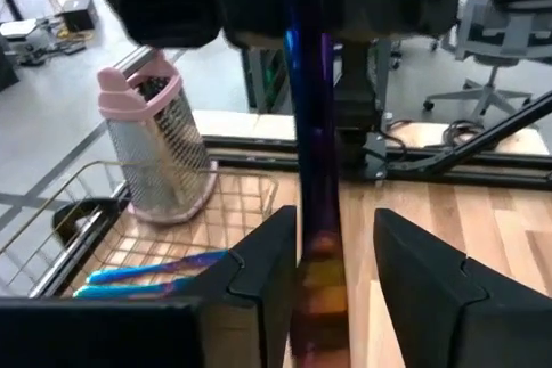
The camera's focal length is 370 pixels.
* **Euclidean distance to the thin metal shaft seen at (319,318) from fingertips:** 25 millimetres
